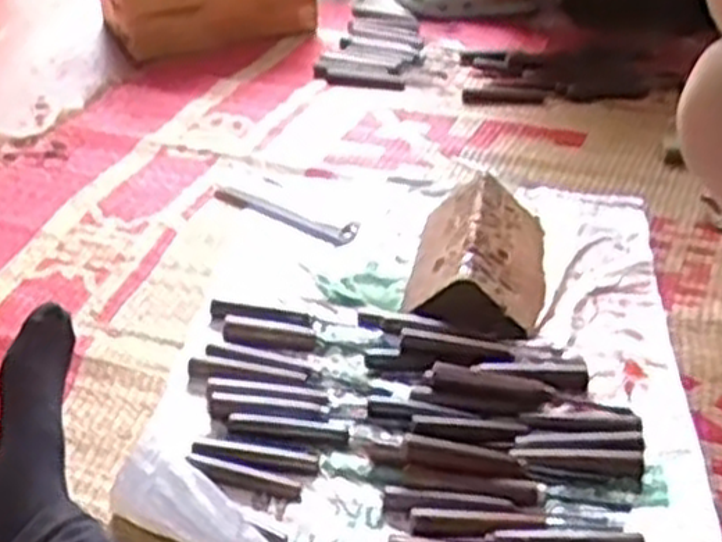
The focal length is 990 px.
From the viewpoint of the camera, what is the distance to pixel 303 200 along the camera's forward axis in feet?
3.78

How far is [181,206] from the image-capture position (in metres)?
1.15

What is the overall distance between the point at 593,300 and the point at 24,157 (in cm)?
71.0

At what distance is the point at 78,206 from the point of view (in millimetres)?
1147

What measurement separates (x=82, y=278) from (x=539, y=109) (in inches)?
25.08

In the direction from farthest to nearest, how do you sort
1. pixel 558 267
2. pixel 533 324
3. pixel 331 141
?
pixel 331 141
pixel 558 267
pixel 533 324

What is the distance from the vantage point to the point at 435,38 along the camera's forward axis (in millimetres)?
1437

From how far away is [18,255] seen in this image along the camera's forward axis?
1.07 m

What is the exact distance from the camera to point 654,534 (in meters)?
0.78

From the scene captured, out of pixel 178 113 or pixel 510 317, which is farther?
pixel 178 113

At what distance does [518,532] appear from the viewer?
774 millimetres

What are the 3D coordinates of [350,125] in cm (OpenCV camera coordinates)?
(-1.4, -18.7, 127.7)

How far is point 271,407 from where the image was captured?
0.88 metres

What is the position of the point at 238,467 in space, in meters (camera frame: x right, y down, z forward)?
(-0.102, 0.164, 0.816)

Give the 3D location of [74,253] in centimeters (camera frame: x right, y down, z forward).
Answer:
(-31.6, -1.9, 107.2)

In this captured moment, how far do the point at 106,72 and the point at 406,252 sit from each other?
57.2cm

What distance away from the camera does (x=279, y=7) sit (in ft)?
4.78

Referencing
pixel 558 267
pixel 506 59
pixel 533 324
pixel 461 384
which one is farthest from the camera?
pixel 506 59

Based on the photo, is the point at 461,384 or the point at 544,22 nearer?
the point at 461,384

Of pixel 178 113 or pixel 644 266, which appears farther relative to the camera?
pixel 178 113

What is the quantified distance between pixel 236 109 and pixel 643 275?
57.7cm

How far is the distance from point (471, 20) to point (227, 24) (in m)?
0.36

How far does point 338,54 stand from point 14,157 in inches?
18.66
